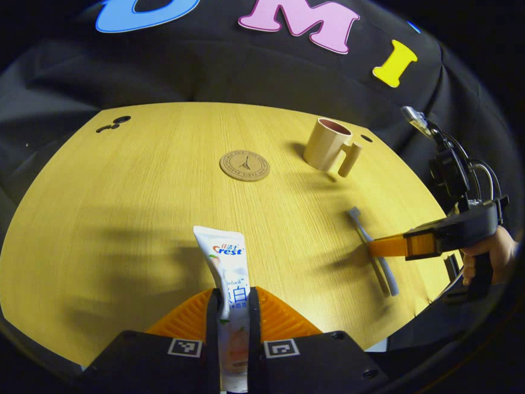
Operator: If an ultrasonic sensor beside the lens pinged both, which echo would return first: the beige cup or the toothpaste tube?
Robot: the toothpaste tube
Operator: In the camera image, which one lacks the other on its right side: the toothpaste tube or the beige cup?
Robot: the beige cup
Operator: If the image is covered over from the bottom upward, is the beige cup hidden before the toothpaste tube?
Robot: no
Operator: Is the beige cup the wrong answer to 'which is more to the right in this image, the beige cup or the toothpaste tube?'
Robot: no
Operator: Measuring distance in pixels from the image's bottom edge, which of the toothpaste tube or the beige cup is farther?
Robot: the beige cup
